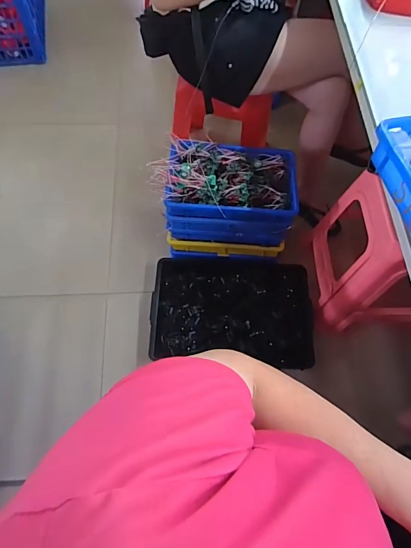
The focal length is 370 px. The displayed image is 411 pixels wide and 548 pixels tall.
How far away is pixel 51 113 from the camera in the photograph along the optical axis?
1.702 m

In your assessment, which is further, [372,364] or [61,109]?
[61,109]

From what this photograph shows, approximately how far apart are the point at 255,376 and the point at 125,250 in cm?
105.6

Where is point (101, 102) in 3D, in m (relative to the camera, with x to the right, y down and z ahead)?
(-0.490, -0.803, 1.721)

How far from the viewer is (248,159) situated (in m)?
1.065

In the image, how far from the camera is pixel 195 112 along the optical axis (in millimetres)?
1528

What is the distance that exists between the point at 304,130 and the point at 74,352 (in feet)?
3.446

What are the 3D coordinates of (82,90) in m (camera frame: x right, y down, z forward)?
(-0.587, -0.875, 1.751)

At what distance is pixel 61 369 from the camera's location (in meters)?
1.197

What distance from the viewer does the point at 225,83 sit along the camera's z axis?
38.84 inches

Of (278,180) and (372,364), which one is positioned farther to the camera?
(372,364)

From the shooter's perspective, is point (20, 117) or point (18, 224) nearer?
point (18, 224)

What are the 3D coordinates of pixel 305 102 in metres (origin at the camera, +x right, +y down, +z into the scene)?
(0.296, -0.509, 1.086)

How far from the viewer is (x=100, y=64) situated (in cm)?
181.1

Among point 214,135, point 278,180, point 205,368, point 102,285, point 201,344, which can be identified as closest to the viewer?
point 205,368

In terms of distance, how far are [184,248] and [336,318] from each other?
52.1 cm

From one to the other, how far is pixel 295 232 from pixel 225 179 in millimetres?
504

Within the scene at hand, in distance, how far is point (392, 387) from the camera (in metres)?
1.130

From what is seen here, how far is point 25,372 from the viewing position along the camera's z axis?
1.167 m

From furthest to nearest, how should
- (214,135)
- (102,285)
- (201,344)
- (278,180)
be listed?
(214,135) → (102,285) → (201,344) → (278,180)

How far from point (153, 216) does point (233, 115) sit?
460mm

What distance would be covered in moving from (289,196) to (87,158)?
3.047 feet

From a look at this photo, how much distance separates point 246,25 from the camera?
2.968ft
